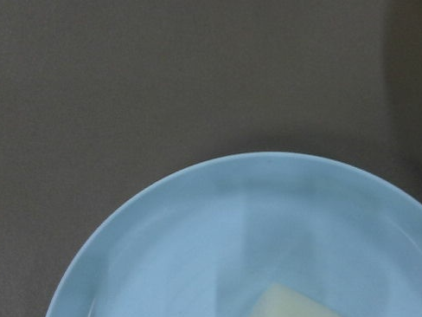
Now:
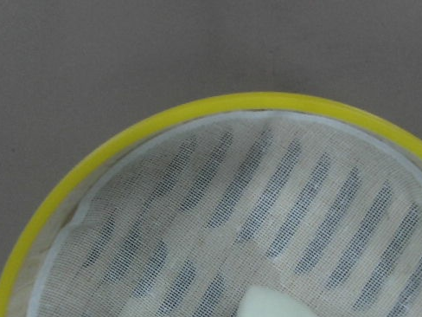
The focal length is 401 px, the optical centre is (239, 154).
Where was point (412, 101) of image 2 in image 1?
out of view
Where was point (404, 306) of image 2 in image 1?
out of view
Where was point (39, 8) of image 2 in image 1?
out of view
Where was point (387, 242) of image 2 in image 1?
out of view
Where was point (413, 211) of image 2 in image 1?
out of view
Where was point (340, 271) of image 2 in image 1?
out of view
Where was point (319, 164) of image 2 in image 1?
out of view
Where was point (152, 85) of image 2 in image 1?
out of view
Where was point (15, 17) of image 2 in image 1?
out of view
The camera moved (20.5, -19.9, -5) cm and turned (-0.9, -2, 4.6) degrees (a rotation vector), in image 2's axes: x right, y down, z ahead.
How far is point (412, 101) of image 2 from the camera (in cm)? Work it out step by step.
Same point in image 1: out of view, so can't triangulate
Depth ≈ 21.3 cm
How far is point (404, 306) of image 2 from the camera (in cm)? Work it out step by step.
Same point in image 1: out of view, so can't triangulate
Depth ≈ 18.9 cm
